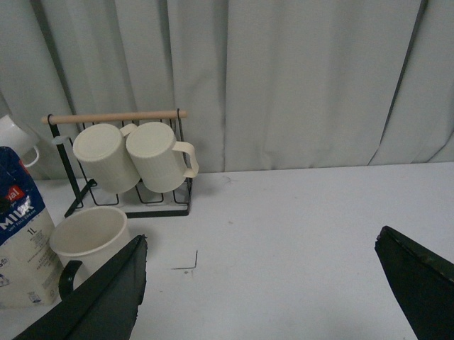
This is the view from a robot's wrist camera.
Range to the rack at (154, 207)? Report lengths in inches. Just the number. 20.9
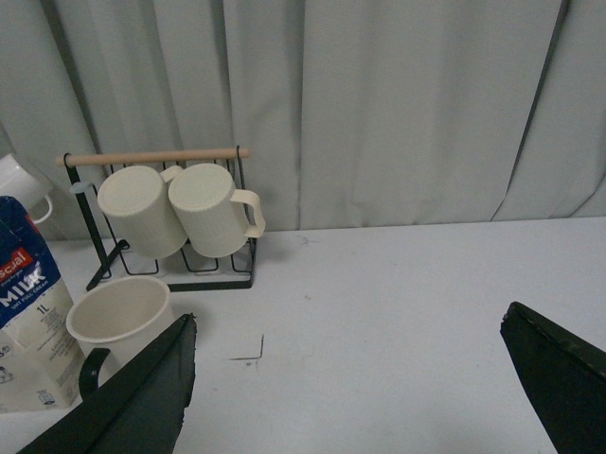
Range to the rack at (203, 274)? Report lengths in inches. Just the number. 21.1
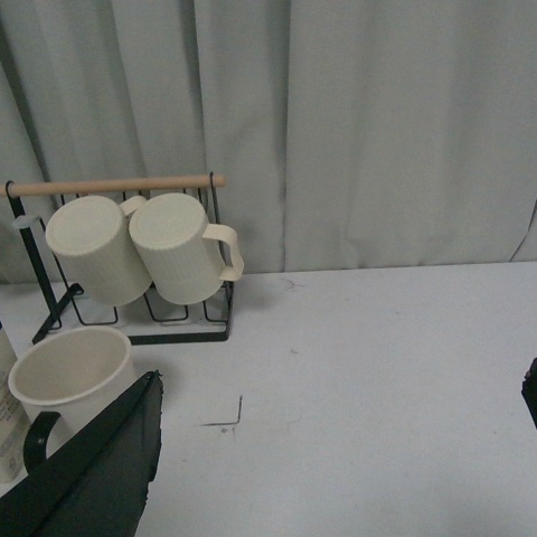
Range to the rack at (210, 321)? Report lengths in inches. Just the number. 20.9
